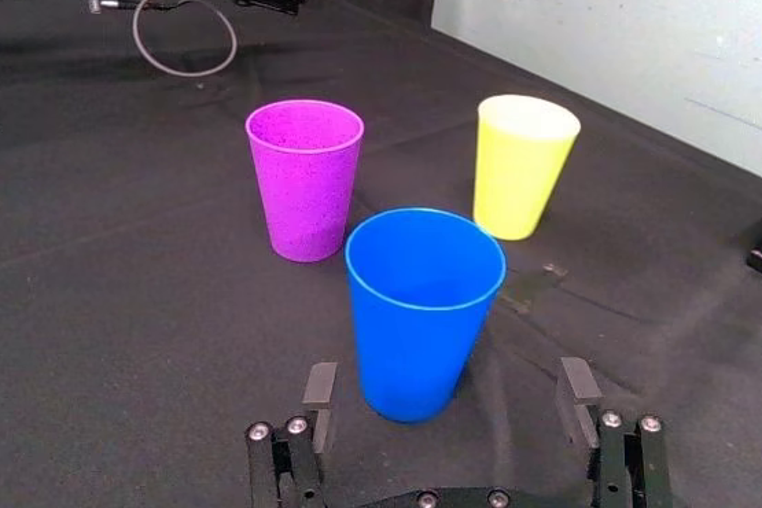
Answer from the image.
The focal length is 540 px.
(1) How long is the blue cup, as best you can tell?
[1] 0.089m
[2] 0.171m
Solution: 1
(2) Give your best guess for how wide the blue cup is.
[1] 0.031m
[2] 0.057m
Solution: 2
